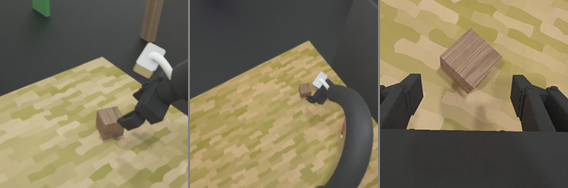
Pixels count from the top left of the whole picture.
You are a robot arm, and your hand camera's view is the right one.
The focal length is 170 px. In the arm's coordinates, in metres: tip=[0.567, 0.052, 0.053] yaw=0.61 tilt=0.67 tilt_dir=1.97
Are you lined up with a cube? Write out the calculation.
Cube: pixel (468, 60)
Where the gripper would land if lowered straight down: (457, 98)
Offset right in the image ≈ 0.008 m
Offset up in the image ≈ 0.039 m
Image right, in the arm's axes = (cos(yaw), sin(yaw)) = (cos(0.61), sin(0.61)) = (0.820, 0.573)
Image up, in the arm's axes = (-sin(yaw), cos(yaw)) = (-0.573, 0.820)
Move = offset right × image right + offset up × image up = 0.008 × (0.820, 0.573) + 0.039 × (-0.573, 0.820) = (-0.016, 0.037) m
Target = tip + move = (0.567, 0.052) + (-0.016, 0.037) = (0.551, 0.089) m
Length of the move = √((-0.016)² + 0.037²) = 0.040 m
Lined up (within 0.02 m)? 0.040 ≥ 0.02, so no
